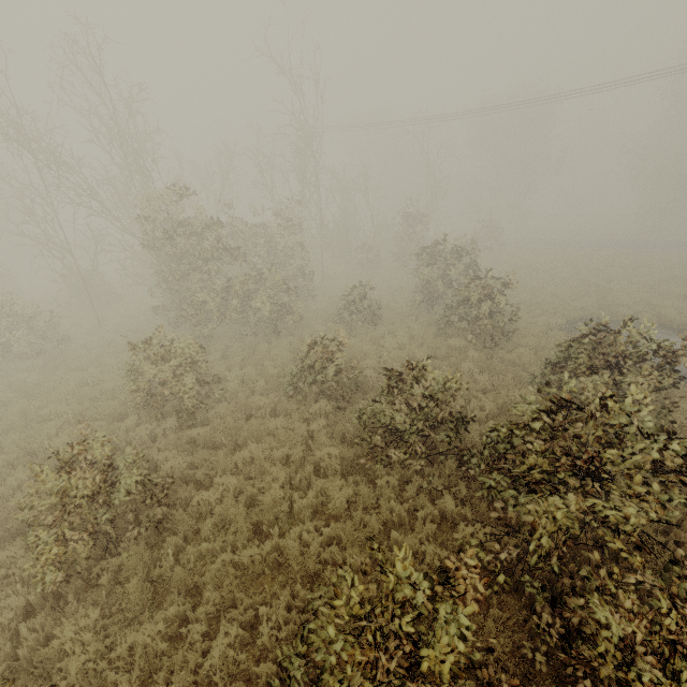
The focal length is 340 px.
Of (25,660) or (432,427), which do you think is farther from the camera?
(432,427)

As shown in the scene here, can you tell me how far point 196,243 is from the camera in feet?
44.1

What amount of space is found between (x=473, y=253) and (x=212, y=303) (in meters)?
11.6

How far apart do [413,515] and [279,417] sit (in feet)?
14.7

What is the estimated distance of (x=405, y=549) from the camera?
3586 millimetres

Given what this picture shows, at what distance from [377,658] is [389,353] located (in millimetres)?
10572

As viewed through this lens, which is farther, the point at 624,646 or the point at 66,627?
the point at 66,627

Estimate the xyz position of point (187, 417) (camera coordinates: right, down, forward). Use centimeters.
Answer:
(-467, 220, 1028)

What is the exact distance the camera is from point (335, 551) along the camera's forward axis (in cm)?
566

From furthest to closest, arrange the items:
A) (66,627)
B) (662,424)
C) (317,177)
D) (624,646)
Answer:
(317,177)
(662,424)
(66,627)
(624,646)

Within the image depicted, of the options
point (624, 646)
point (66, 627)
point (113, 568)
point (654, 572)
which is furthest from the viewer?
point (113, 568)

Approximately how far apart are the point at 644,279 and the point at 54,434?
1078 inches

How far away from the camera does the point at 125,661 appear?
4461mm

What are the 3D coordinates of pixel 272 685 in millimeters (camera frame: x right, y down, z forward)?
(-794, 3800, 3818)

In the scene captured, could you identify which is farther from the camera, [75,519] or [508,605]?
[75,519]

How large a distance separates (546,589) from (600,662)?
6.85 ft

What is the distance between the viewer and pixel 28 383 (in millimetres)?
12227

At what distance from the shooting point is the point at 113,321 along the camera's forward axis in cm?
1827

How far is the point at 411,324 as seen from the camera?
49.5ft
